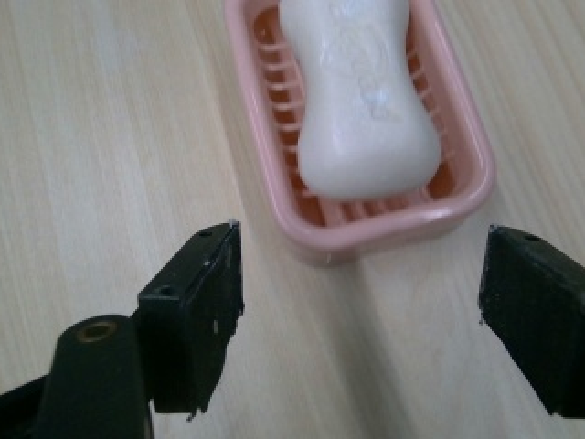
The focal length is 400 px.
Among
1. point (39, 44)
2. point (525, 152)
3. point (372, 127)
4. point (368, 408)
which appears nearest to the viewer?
point (372, 127)

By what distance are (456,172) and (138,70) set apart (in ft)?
0.51

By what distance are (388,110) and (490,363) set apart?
110 millimetres

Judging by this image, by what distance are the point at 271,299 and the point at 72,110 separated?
128 mm

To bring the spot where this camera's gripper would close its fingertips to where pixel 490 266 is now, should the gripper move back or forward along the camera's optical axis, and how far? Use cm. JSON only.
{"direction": "back", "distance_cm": 2.2}

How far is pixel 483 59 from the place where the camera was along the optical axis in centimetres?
18.8

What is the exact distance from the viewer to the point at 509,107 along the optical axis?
0.18m

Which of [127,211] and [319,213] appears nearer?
[319,213]

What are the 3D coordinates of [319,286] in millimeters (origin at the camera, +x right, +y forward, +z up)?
(11, 166, -28)

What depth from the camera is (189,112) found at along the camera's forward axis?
0.19 metres

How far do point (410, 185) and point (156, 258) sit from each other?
109 millimetres

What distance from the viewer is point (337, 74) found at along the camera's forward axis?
13.6 centimetres

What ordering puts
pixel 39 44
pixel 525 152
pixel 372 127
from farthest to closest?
pixel 39 44 > pixel 525 152 > pixel 372 127

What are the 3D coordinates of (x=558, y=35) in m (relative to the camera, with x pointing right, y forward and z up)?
(0.134, 0.189, 0.093)

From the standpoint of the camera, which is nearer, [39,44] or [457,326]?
[457,326]

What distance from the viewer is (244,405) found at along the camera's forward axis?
0.16m

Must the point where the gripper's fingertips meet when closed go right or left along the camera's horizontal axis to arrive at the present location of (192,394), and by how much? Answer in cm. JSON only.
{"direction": "left", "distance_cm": 3.5}

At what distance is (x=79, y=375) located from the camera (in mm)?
58

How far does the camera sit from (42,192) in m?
0.18

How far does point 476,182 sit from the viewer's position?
0.14 meters

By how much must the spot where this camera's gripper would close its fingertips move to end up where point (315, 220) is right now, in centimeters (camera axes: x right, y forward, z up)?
(-0.8, 4.2, 0.6)

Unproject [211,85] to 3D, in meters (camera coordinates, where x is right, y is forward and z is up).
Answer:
(-0.038, 0.191, 0.064)

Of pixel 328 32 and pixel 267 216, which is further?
pixel 267 216

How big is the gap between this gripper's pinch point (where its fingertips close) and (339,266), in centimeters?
5.8

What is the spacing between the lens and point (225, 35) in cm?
19.7

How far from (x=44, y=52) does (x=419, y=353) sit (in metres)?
0.22

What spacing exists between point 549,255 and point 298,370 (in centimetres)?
11.0
